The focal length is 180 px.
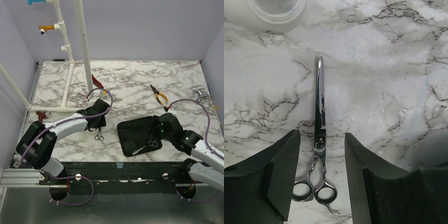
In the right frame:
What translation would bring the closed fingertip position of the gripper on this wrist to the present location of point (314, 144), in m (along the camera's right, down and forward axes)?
(-0.008, 0.010, 0.025)

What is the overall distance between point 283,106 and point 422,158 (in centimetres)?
15.8

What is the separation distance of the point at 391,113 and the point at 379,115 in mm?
12

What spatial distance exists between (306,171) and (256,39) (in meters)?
0.129

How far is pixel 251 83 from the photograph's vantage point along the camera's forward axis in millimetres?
151

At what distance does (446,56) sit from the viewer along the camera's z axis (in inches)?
6.82

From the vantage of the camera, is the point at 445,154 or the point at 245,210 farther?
the point at 445,154

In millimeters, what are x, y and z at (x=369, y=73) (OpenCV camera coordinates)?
(30, -35, 165)

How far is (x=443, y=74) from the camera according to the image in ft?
0.583

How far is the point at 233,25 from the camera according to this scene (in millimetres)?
137

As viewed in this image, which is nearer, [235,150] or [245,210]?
[245,210]

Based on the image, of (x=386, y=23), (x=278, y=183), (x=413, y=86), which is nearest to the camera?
(x=278, y=183)

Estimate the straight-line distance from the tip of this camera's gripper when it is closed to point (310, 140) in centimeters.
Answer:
3.0

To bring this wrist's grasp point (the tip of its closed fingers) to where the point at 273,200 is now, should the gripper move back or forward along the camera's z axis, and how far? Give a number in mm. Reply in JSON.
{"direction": "back", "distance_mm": 64}

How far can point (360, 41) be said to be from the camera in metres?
0.156

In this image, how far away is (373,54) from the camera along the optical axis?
6.35 inches

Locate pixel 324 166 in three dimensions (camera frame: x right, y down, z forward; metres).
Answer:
(-0.012, 0.055, 0.183)

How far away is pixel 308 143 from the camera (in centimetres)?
17.5

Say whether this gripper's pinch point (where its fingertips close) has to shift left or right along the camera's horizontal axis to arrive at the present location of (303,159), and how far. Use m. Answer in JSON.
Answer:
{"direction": "left", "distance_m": 0.020}

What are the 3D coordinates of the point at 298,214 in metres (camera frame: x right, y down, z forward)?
(-0.042, 0.114, 0.198)

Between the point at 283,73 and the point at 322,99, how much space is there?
40 millimetres

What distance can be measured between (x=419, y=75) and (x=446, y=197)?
16.2 cm

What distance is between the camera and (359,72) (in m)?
0.164

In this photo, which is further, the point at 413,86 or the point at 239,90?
the point at 413,86

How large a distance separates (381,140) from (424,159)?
59 mm

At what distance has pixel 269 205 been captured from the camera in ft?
0.260

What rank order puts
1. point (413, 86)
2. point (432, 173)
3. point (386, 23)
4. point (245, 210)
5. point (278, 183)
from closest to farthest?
1. point (432, 173)
2. point (245, 210)
3. point (278, 183)
4. point (386, 23)
5. point (413, 86)
